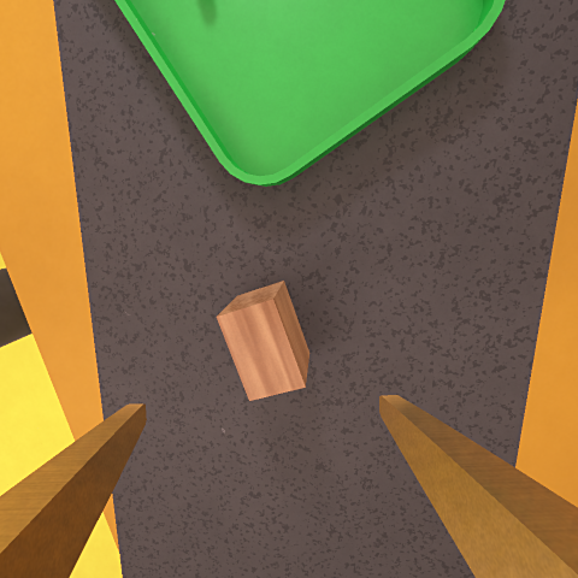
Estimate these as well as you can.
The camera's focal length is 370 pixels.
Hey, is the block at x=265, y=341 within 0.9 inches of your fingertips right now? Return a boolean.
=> false
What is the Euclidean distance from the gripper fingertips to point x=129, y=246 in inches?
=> 5
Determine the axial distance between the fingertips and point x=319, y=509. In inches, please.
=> 4
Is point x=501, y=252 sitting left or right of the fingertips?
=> right
